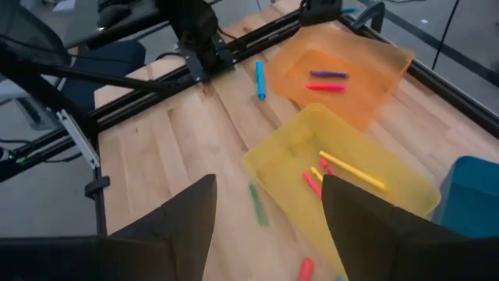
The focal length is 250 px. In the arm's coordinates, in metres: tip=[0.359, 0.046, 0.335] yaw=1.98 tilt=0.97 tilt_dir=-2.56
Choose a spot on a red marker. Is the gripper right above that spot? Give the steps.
Red marker: at (307, 264)
Spot straight below the gripper: (311, 275)
Offset right in the image ≈ -0.003 m
Offset up in the image ≈ 0.014 m
Image right, in the arm's axes = (cos(yaw), sin(yaw)) = (cos(1.98), sin(1.98)) = (-0.398, 0.917)
Image up, in the arm's axes = (-sin(yaw), cos(yaw)) = (-0.917, -0.398)
Move = offset right · image right + offset up · image up = -0.003 · (-0.398, 0.917) + 0.014 · (-0.917, -0.398) = (-0.012, -0.008) m
Target = tip + move = (0.359, 0.046) + (-0.012, -0.008) = (0.347, 0.038) m
Length of the move = √((-0.012)² + (-0.008)²) = 0.014 m
Lined up (within 0.02 m)? 0.014 < 0.02, so yes
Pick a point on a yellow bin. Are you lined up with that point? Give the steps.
Yellow bin: at (283, 156)
Spot straight below the gripper: (311, 275)
Offset right in the image ≈ -0.026 m
Offset up in the image ≈ 0.215 m
Image right, in the arm's axes = (cos(yaw), sin(yaw)) = (cos(1.98), sin(1.98)) = (-0.398, 0.917)
Image up, in the arm's axes = (-sin(yaw), cos(yaw)) = (-0.917, -0.398)
Move = offset right · image right + offset up · image up = -0.026 · (-0.398, 0.917) + 0.215 · (-0.917, -0.398) = (-0.187, -0.109) m
Target = tip + move = (0.359, 0.046) + (-0.187, -0.109) = (0.172, -0.063) m
Length of the move = √((-0.187)² + (-0.109)²) = 0.216 m
Lined up (within 0.02 m)? 0.216 ≥ 0.02, so no
